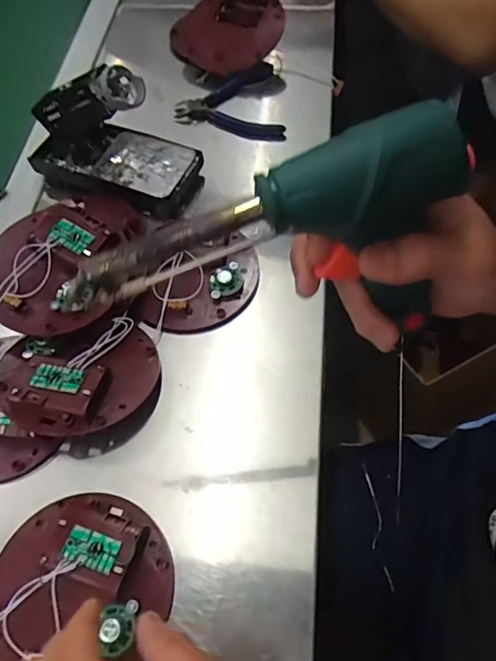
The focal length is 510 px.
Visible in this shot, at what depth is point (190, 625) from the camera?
0.455 m

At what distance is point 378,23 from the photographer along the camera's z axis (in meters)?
0.760

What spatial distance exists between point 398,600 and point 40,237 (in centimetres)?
45.8

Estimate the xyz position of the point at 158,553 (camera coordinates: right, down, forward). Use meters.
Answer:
(-0.061, 0.152, 0.344)

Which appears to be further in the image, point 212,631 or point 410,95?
point 410,95

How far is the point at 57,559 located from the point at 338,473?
0.276 metres

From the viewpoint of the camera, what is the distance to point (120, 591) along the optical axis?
327 millimetres

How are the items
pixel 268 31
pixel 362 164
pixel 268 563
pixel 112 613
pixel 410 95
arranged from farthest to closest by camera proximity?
pixel 410 95
pixel 268 31
pixel 268 563
pixel 112 613
pixel 362 164

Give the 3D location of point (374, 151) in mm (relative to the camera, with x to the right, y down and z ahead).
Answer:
(50, -71, 202)

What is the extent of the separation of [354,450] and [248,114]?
395 millimetres

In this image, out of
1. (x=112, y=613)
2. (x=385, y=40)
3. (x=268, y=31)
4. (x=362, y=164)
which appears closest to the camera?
(x=362, y=164)

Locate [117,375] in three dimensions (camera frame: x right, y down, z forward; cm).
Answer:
(-10.4, 3.6, 40.8)

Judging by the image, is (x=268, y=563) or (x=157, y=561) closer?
(x=157, y=561)

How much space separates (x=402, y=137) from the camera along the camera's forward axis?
0.203 meters

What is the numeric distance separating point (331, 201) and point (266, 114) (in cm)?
45.0

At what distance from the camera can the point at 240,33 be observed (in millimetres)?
626

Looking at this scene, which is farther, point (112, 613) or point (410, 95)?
point (410, 95)

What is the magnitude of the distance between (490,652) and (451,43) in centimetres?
74.8

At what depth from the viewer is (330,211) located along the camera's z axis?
0.216 metres

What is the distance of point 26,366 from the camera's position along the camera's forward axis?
386 millimetres

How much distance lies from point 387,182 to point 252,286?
0.243 m

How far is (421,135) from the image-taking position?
0.204 metres

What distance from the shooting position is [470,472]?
471mm
